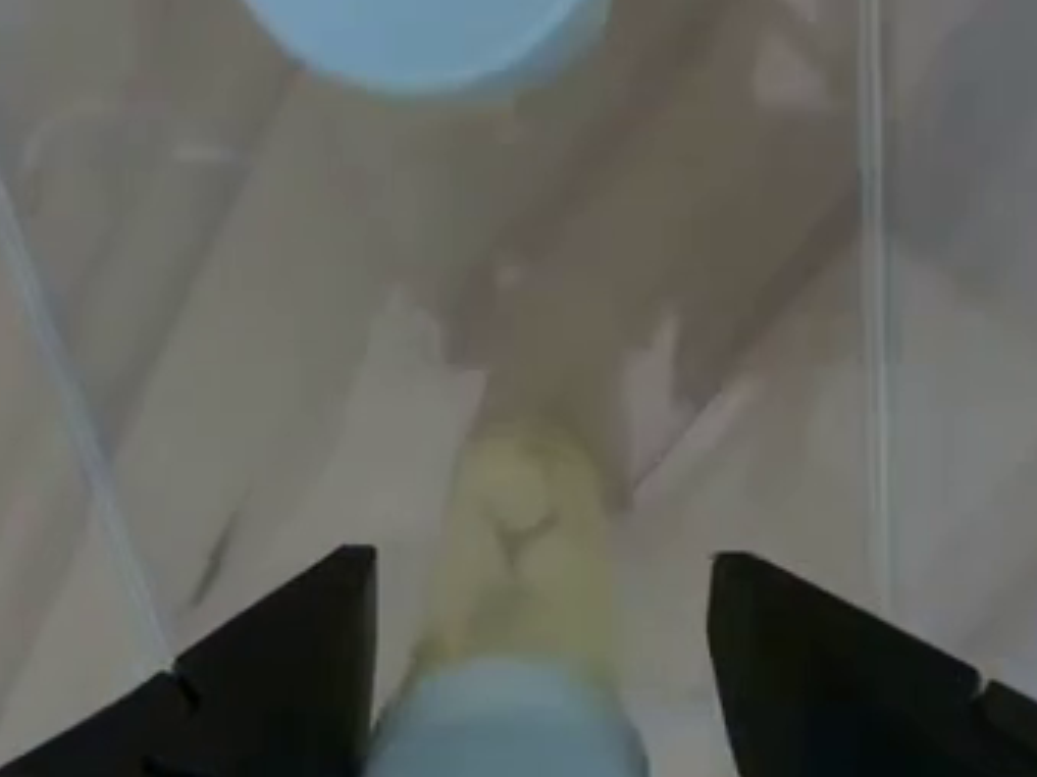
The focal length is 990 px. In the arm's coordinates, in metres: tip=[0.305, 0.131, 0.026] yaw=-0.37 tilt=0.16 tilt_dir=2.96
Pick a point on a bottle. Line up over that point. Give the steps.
Bottle: pixel (506, 747)
Spot straight below the gripper: (564, 608)
Error right in the image ~ -0.004 m
Error up in the image ~ 0.002 m
Image right, in the arm's axes = (cos(yaw), sin(yaw)) = (cos(-0.37), sin(-0.37)) = (0.932, -0.362)
Image up, in the arm's axes = (-sin(yaw), cos(yaw)) = (0.362, 0.932)
Move = error right * image right + error up * image up = -0.004 * (0.932, -0.362) + 0.002 * (0.362, 0.932) = (-0.003, 0.003) m
New position = tip + move = (0.305, 0.131) + (-0.003, 0.003) = (0.302, 0.134) m
Distance to move = sqrt((-0.003)**2 + 0.003**2) = 0.004 m
Lined up already (within 0.02 m)? 0.004 < 0.02, so yes
